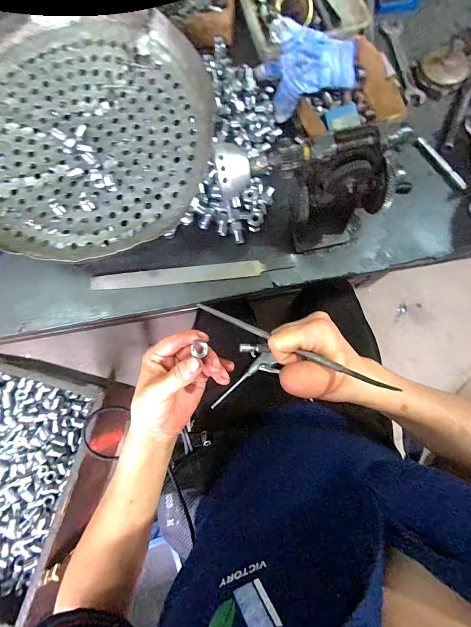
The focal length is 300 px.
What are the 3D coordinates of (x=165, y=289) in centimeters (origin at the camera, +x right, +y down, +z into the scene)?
(-10.5, -3.7, 45.0)

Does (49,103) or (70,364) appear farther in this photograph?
(70,364)

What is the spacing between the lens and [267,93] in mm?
492

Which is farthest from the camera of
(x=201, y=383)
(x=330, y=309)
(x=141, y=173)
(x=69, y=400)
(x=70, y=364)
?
(x=70, y=364)

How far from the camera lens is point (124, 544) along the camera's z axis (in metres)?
0.293

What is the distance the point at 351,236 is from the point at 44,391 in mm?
562

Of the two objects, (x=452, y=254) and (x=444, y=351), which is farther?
(x=444, y=351)

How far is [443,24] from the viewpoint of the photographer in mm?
527

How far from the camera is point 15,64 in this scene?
0.443m

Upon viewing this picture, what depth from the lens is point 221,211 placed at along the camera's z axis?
444mm

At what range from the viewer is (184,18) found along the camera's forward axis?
0.495 meters

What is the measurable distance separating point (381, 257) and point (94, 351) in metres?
0.898

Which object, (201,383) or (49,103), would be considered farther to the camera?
(49,103)

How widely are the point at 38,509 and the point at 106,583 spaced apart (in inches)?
9.92

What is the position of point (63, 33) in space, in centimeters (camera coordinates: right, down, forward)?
(-25.5, -41.7, 44.2)

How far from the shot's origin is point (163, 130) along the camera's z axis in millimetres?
433

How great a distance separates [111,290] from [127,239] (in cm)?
8.7

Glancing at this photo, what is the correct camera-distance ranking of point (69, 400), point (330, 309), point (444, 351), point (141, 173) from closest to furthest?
1. point (141, 173)
2. point (69, 400)
3. point (330, 309)
4. point (444, 351)

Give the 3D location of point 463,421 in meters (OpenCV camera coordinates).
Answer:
(0.220, 0.104, 0.287)

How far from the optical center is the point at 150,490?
31.0 cm

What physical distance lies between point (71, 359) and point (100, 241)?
686 millimetres

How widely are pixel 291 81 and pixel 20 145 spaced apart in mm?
413

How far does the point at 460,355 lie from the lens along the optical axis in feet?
3.412
